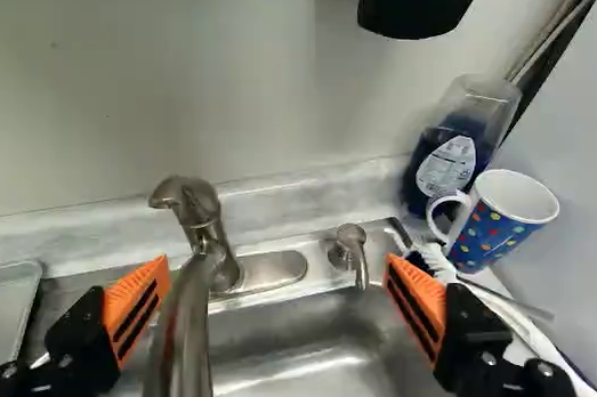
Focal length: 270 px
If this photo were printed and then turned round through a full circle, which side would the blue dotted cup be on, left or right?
right
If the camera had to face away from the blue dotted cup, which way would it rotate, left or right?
left
